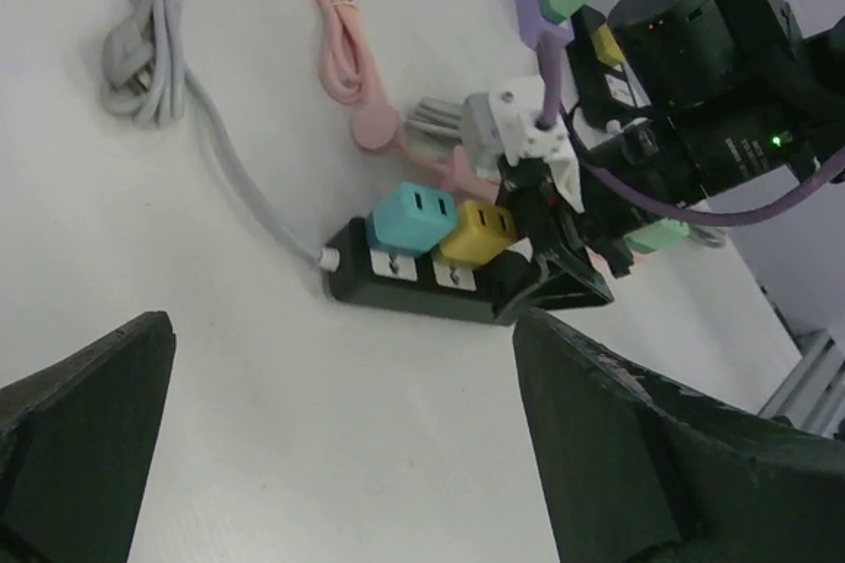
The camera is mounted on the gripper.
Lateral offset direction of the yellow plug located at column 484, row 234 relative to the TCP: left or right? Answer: right
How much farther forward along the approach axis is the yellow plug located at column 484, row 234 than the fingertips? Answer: 0.173 m
